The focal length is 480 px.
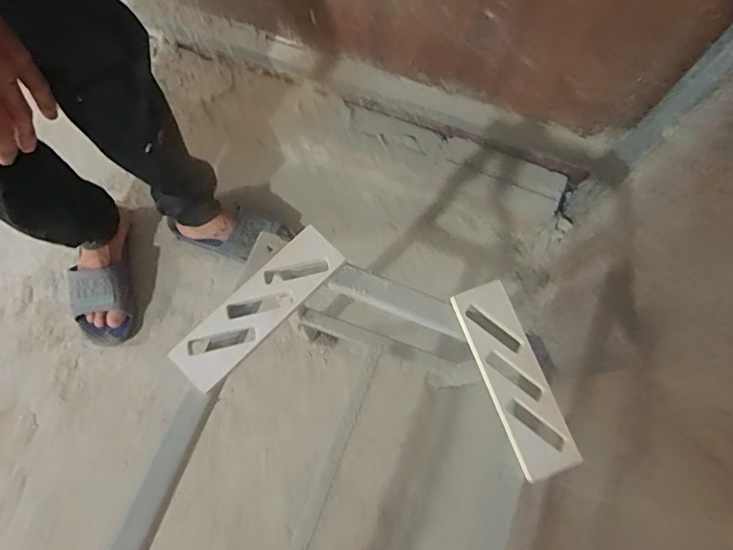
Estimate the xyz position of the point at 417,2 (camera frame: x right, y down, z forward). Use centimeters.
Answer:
(6.5, -34.6, 61.0)

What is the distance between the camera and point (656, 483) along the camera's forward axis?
13.64 inches

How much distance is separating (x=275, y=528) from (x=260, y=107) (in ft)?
2.330

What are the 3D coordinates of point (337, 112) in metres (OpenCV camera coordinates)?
(-0.052, -0.288, 0.855)

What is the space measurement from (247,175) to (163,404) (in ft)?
1.407

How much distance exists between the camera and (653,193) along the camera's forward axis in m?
0.560

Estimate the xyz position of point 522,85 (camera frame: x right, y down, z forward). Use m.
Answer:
(0.216, -0.262, 0.664)

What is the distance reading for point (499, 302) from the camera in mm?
358

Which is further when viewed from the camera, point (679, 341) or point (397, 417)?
point (397, 417)

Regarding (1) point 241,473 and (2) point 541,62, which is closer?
(2) point 541,62

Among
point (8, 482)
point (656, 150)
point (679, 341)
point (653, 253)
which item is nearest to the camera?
point (679, 341)

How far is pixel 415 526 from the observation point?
754 millimetres

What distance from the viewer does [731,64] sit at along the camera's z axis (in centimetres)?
47.1

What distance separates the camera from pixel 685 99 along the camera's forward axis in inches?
21.45

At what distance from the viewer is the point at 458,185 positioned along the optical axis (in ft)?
2.794

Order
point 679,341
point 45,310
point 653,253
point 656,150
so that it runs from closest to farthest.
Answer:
point 679,341 → point 653,253 → point 656,150 → point 45,310

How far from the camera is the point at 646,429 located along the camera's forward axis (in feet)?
1.283

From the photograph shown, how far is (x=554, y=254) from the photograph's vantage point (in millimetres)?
868

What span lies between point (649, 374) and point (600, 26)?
0.391 meters

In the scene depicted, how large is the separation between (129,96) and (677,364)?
634mm

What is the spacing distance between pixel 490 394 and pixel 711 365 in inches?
6.15

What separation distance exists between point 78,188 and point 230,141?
0.272m

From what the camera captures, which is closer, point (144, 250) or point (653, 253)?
point (653, 253)
